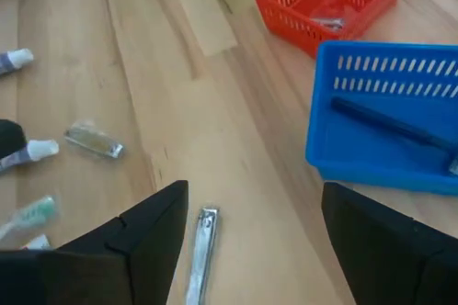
Input: The razor seen at x=382, y=119, left of the hand or right of it?
[1] right
[2] left
Output: [1]
Input: Tell me how far the end effector's fingertips are from the nail clipper seen at x=201, y=250.
[1] 7 cm
[2] 10 cm
[3] 15 cm
Output: [3]
